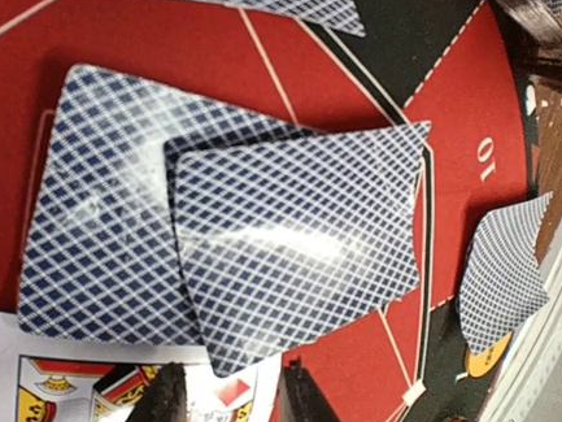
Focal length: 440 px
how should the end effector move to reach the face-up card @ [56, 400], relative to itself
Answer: left by 4.3 cm, down by 0.4 cm, back by 0.7 cm
